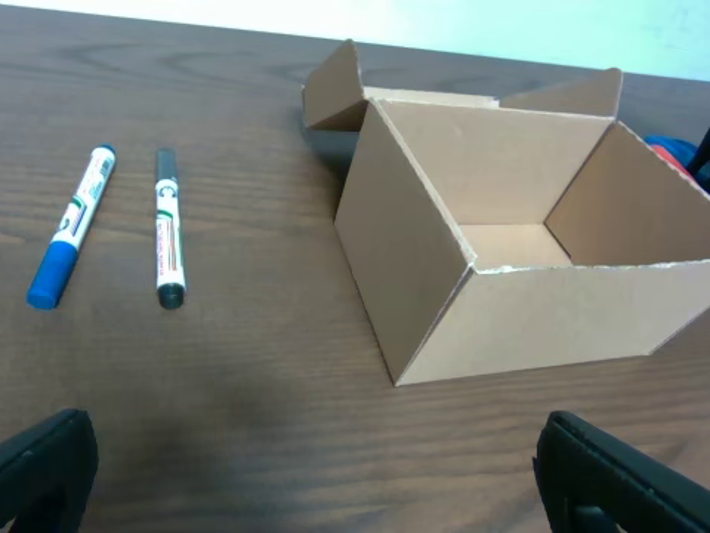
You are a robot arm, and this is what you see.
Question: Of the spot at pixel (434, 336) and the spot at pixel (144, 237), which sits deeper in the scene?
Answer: Measured from the camera, the farther of the spot at pixel (434, 336) and the spot at pixel (144, 237) is the spot at pixel (144, 237).

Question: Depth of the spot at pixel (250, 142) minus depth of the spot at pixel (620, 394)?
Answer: The extra depth of the spot at pixel (250, 142) over the spot at pixel (620, 394) is 8.5 cm.

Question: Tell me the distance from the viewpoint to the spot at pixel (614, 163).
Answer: The spot at pixel (614, 163) has a depth from the camera of 35.7 cm.

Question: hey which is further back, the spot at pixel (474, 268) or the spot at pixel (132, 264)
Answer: Of the spot at pixel (474, 268) and the spot at pixel (132, 264), the one farther from the camera is the spot at pixel (132, 264).

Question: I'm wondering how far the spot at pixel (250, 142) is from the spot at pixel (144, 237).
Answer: The distance separating the spot at pixel (144, 237) and the spot at pixel (250, 142) is roughly 13.9 cm.

